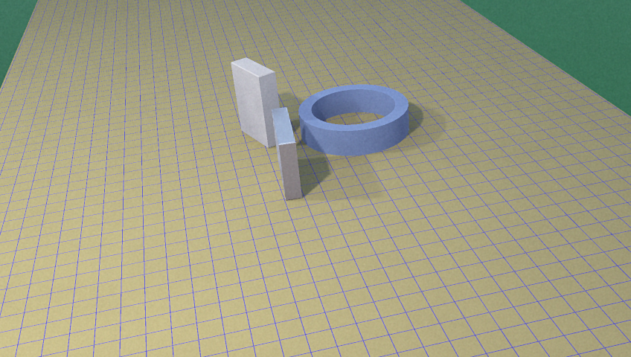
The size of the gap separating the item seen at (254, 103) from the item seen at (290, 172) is 2.8 cm.
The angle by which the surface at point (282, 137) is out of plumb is 89 deg.
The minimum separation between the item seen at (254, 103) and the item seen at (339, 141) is 1.7 cm.
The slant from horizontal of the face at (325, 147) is 90 deg.
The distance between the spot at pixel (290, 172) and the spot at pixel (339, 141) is 7.8 cm.
